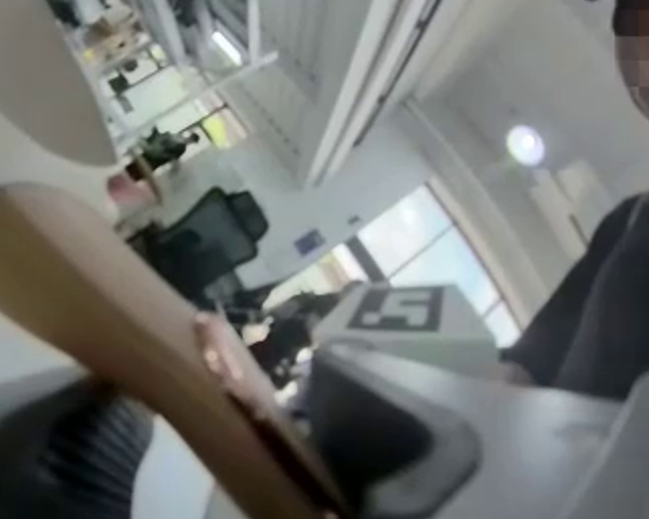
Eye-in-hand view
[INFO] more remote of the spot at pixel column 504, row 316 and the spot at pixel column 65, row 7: the spot at pixel column 504, row 316
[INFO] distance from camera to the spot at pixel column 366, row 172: 5.06 m
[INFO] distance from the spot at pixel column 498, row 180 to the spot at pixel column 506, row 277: 1.66 m
